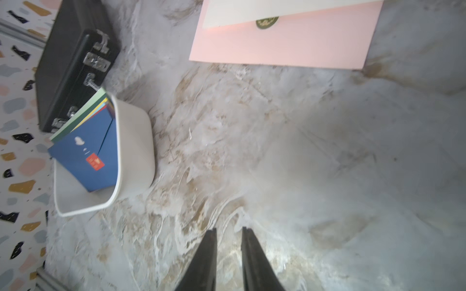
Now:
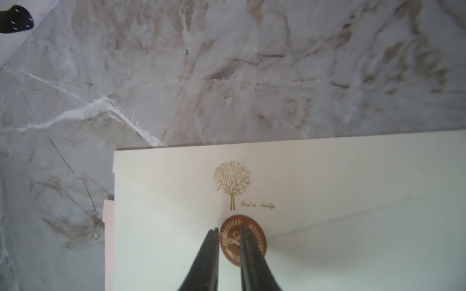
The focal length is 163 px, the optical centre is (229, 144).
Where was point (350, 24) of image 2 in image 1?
out of view
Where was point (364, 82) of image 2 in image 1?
out of view
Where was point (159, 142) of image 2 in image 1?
out of view
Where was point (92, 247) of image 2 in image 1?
[192, 16]
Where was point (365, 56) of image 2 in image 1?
out of view
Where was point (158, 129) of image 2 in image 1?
out of view
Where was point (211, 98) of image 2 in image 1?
out of view
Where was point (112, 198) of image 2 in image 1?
out of view
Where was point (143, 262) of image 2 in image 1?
[222, 9]
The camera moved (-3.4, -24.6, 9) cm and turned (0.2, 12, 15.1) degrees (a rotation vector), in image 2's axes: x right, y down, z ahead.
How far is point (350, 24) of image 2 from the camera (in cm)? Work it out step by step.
In image 1: out of view, so can't triangulate
Estimated depth ≈ 8.3 cm
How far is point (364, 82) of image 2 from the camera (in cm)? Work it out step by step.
In image 1: out of view, so can't triangulate
Estimated depth ≈ 8.2 cm
